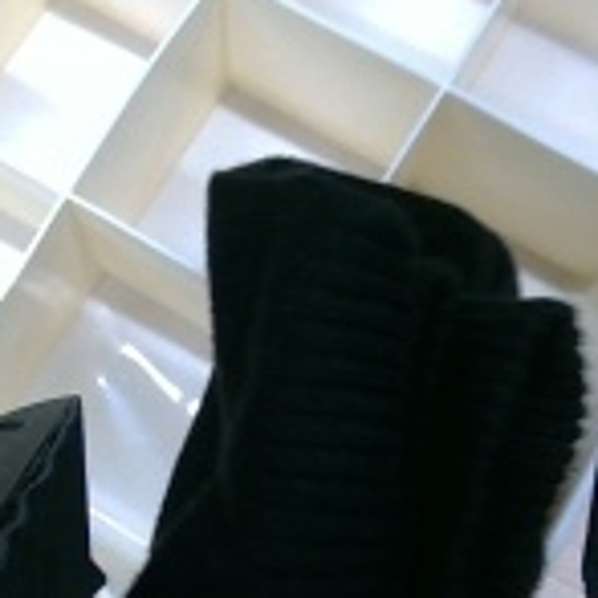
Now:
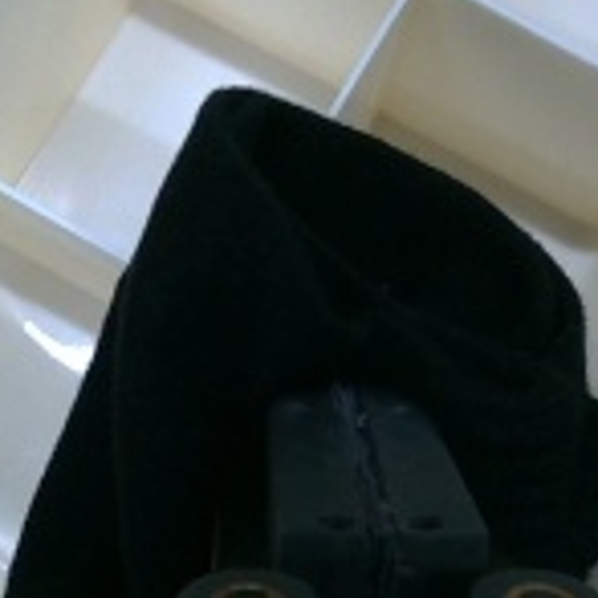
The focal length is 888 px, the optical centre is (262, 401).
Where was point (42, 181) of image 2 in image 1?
[150, 232]
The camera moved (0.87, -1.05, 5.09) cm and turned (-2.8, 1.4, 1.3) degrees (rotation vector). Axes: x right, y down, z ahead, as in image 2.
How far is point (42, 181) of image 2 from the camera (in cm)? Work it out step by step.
Same point in image 1: (150, 232)
Lens distortion: small
With the camera's turn undone = (150, 232) rotated by (2.8, -1.4, -1.3) degrees = (122, 189)
Shift in x = 122 − 42 = 80 px
Pixels from centre = 122 − 262 = -140 px
Depth = (focal length × move right − pixels from centre × move ahead) / shift = (888 × 0.87 − (-140) × 5.09) / 80 = (772.56 − (-712.6)) / 80 = 1485.16 / 80 = 18.6 cm
